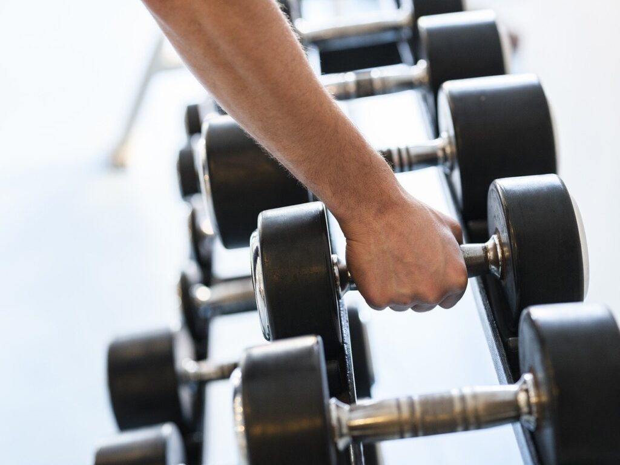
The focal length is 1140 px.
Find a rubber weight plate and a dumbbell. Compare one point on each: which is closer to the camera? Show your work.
Rubber weight plate: at (536, 241), depth ≈ 85.6 cm
Dumbbell: at (461, 149), depth ≈ 99.4 cm
Depths: 85.6 < 99.4
Closer to the camera: rubber weight plate
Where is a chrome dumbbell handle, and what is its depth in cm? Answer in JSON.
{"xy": [436, 412], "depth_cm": 76.9}
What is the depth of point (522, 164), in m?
0.98
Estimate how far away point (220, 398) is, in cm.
124.9
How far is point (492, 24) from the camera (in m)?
1.14
